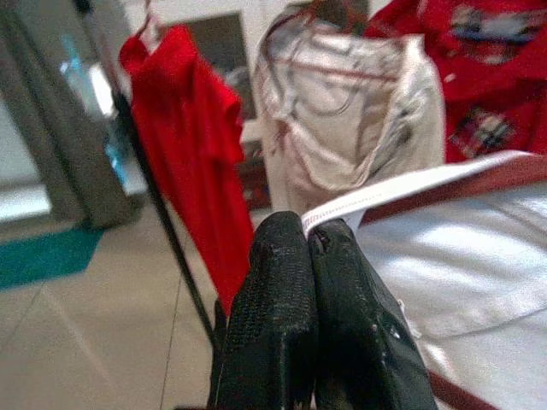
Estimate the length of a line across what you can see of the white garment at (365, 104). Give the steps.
Real span ≈ 31.1 cm
Opposite edges: (263, 120), (440, 93)
Span in pixels = √((440 - 263)² + (120 - 93)²) = 179 px
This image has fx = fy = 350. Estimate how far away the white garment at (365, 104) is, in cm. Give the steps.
Distance = focal length × real span / span in pixels = 350 × 31.1 / 179 = 60.8 cm
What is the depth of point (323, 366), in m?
0.061
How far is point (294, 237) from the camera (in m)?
0.075
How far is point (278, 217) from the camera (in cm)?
8.4
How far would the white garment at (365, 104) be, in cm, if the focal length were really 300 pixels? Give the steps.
Distance = focal length × real span / span in pixels = 300 × 31.1 / 179 = 52.1 cm
